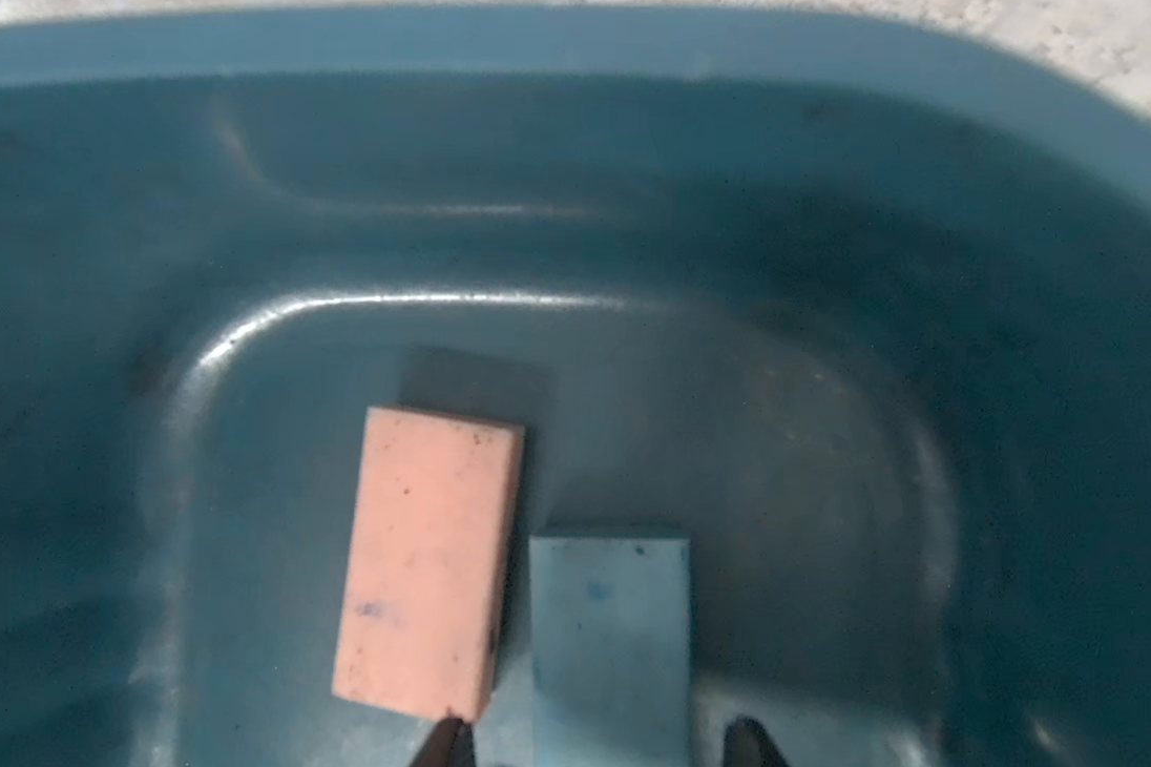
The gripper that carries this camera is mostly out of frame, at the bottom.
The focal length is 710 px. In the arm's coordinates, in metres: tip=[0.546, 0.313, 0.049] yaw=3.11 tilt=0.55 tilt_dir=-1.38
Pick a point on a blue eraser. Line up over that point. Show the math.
Blue eraser: pixel (609, 684)
Going straight down, the gripper lands at: (619, 715)
Offset right in the image ≈ -0.002 m
Offset up in the image ≈ 0.004 m
Image right, in the arm's axes = (cos(yaw), sin(yaw)) = (cos(3.11), sin(3.11)) = (-1.000, 0.032)
Image up, in the arm's axes = (-sin(yaw), cos(yaw)) = (-0.032, -1.000)
Move = offset right × image right + offset up × image up = -0.002 × (-1.000, 0.032) + 0.004 × (-0.032, -1.000) = (0.002, -0.004) m
Goal = tip + move = (0.546, 0.313) + (0.002, -0.004) = (0.548, 0.309) m
Length of the move = √(0.002² + (-0.004)²) = 0.004 m
Lined up before the move (within 0.02 m)? 0.004 < 0.02, so yes
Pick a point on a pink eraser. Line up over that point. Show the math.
Pink eraser: pixel (431, 563)
Going straight down, the gripper lands at: (619, 715)
Offset right in the image ≈ -0.030 m
Offset up in the image ≈ 0.021 m
Image right, in the arm's axes = (cos(yaw), sin(yaw)) = (cos(3.11), sin(3.11)) = (-1.000, 0.032)
Image up, in the arm's axes = (-sin(yaw), cos(yaw)) = (-0.032, -1.000)
Move = offset right × image right + offset up × image up = -0.030 × (-1.000, 0.032) + 0.021 × (-0.032, -1.000) = (0.029, -0.022) m
Goal = tip + move = (0.546, 0.313) + (0.029, -0.022) = (0.575, 0.291) m
Length of the move = √(0.029² + (-0.022)²) = 0.036 m
Lined up before the move (within 0.02 m)? 0.036 ≥ 0.02, so no
